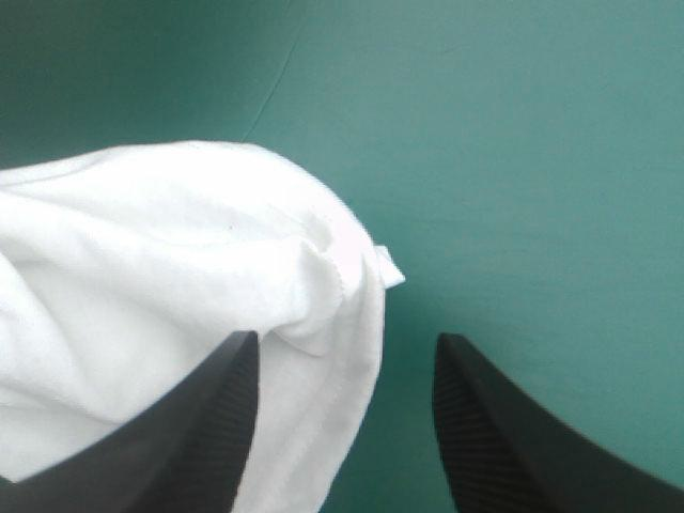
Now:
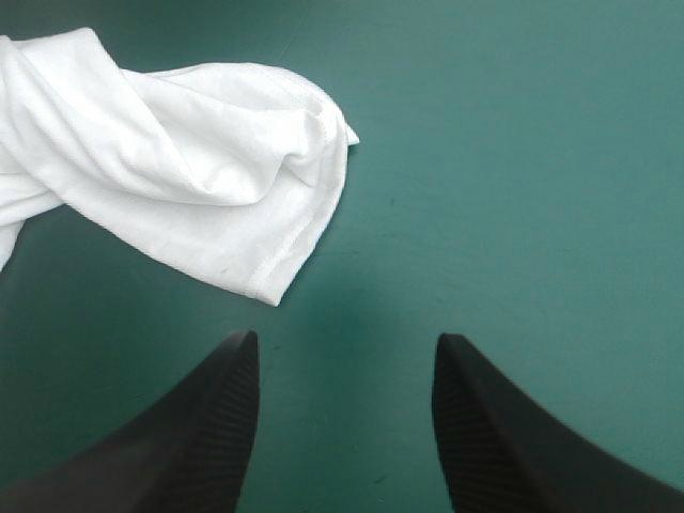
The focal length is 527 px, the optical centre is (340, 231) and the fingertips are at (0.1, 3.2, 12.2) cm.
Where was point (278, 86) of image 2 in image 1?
[250, 188]
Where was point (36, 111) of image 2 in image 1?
out of view
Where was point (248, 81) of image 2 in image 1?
[193, 182]
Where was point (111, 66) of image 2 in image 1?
out of view
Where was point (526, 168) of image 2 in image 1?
out of view
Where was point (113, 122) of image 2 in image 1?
out of view
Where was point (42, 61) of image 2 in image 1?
out of view
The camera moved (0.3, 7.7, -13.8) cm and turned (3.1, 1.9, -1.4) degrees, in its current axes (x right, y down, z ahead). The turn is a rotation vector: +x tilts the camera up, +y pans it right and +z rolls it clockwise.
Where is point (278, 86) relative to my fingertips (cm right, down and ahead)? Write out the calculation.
Match in image 1: (250, 188)
Lens distortion: small
With the camera's turn undone = (250, 188) rotated by (-3.1, -1.9, 1.4) degrees = (233, 214)
Disparity in y = 214 - 86 = 128 px
Pixels from centre = 214 - 231 = -17 px
Depth = (focal length * move down - pixels from centre * move ahead) / disparity = (527 * 7.7 - (-17) * (-13.8)) / 128 = (4057.9 - 234.6) / 128 = 3823.3 / 128 = 29.9 cm
Right of the camera = (x - centre x) * depth / focal length = (278 - 340) * 29.9 / 527 = -3.5 cm
Down from the camera = (y - centre y) * depth / focal length = (86 - 231) * 29.9 / 527 = -8.2 cm
Offset = (right, down, depth) - fingertips = (-3.5, -8.2, 29.9) - (0.1, 3.2, 12.2) = (-3.6, -11.4, 17.7) cm
Between the fingers? no
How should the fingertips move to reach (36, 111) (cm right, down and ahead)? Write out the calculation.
Match in image 1: out of view, so can't triangulate
Depth by eye ≈ 29.1 cm
Right of the camera ≈ -16.6 cm
Down from the camera ≈ -6.6 cm
Offset = (right, down, depth) - fingertips = (-16.6, -6.6, 29.1) - (0.1, 3.2, 12.2) = (-16.7, -9.8, 16.9) cm
Between the fingers? no
